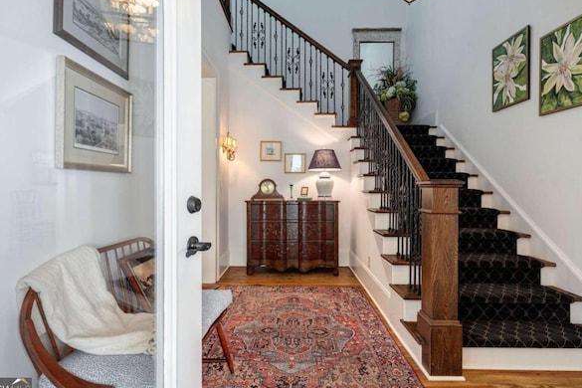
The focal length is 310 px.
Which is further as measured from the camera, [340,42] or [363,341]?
[340,42]

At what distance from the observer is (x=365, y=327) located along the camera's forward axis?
2509 mm

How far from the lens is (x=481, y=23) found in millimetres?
3545

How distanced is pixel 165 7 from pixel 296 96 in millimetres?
3581

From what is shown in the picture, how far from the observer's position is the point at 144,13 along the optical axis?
966mm

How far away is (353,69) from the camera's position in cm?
424

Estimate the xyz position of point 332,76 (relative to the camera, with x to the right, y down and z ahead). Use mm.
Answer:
(705, -1996, 5189)

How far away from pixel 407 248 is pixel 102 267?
218cm

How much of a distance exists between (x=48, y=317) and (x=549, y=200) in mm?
3297

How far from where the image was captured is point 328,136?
14.5ft

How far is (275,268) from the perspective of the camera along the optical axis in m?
3.96

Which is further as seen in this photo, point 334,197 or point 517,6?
point 334,197

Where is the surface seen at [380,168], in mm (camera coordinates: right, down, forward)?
(932, -267, 3229)

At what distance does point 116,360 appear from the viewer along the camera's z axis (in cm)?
100

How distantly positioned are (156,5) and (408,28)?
19.1 feet

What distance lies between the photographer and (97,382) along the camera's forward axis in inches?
37.3

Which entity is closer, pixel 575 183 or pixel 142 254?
pixel 142 254

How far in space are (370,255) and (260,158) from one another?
6.67 ft

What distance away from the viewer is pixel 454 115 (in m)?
4.12

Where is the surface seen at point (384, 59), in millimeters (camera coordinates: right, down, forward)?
(1739, -2512, 5719)

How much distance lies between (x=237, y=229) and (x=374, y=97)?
2.52 meters

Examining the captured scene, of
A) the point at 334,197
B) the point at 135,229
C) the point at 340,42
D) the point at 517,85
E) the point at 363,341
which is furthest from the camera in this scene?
the point at 340,42

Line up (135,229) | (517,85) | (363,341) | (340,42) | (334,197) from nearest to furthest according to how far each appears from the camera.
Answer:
(135,229)
(363,341)
(517,85)
(334,197)
(340,42)
